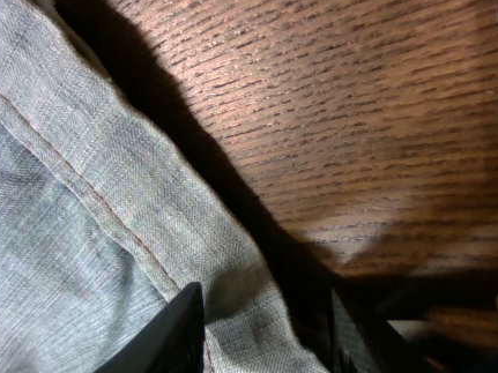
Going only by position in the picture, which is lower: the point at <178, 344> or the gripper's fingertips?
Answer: In the picture, the point at <178, 344> appears lower than the gripper's fingertips.
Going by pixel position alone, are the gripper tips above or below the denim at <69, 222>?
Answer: In the image, the gripper tips are below the denim at <69, 222>.
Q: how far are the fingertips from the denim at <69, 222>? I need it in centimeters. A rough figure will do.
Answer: I estimate 7 centimeters.
